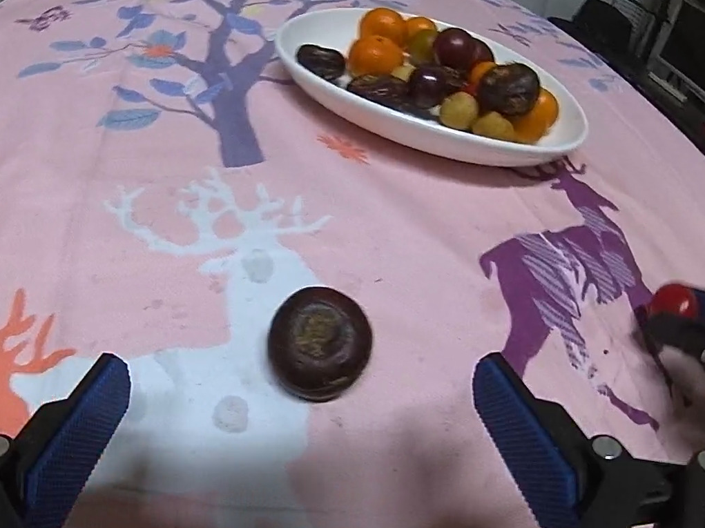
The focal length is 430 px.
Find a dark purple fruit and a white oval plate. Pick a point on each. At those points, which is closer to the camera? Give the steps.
Dark purple fruit: pixel (320, 353), depth ≈ 13.8 cm
White oval plate: pixel (444, 139), depth ≈ 21.8 cm
Comparison: 13.8 < 21.8
Answer: dark purple fruit
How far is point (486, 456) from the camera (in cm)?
13.3
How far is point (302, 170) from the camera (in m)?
0.23
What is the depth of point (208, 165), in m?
0.23
